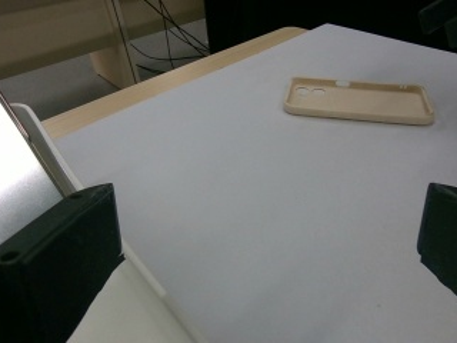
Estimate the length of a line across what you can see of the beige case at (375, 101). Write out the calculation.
Physical size ≈ 16.9 cm
Edges: (288, 95), (430, 105)
Size in pixels = √((430 - 288)² + (105 - 95)²) = 142 px
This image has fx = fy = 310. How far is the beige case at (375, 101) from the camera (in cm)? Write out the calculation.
Depth = focal length · physical size / size in pixels = 310 · 16.9 / 142 = 36.9 cm
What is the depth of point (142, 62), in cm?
204.2
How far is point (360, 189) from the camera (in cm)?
28.3
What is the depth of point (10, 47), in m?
1.278
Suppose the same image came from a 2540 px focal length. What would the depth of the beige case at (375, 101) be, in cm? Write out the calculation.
Depth = focal length · physical size / size in pixels = 2540 · 16.9 / 142 = 302.3 cm
